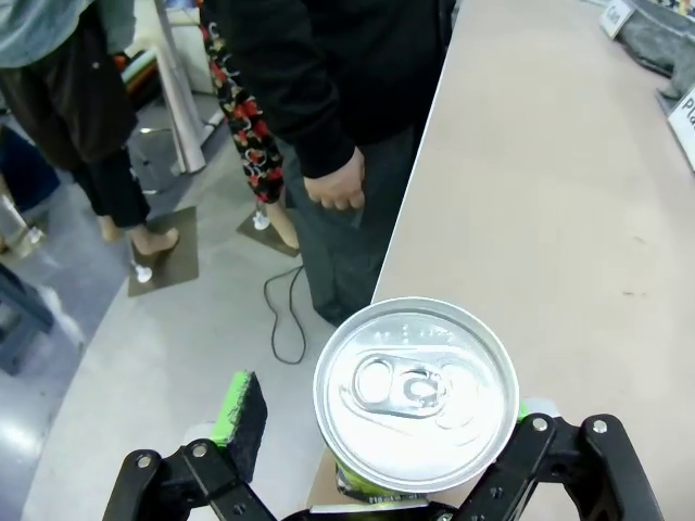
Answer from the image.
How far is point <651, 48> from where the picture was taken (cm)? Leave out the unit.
42.0
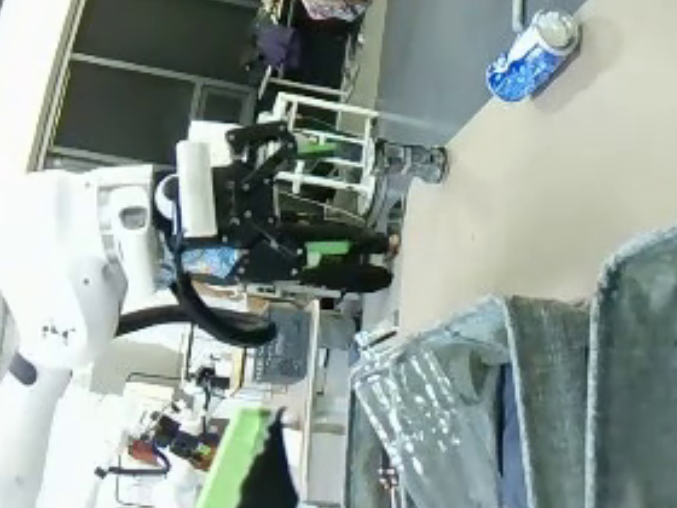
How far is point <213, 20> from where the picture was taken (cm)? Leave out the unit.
664.7
